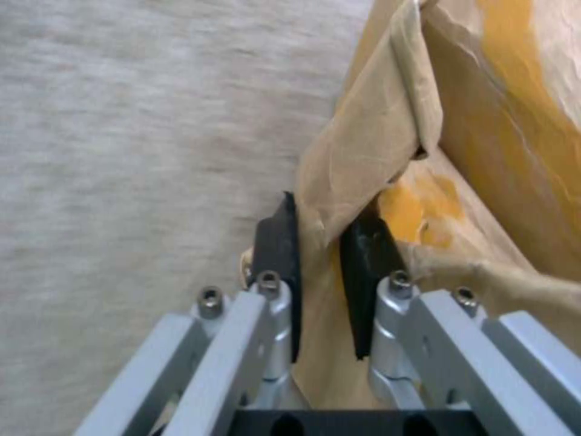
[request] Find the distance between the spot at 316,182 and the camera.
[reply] 11.3 cm.
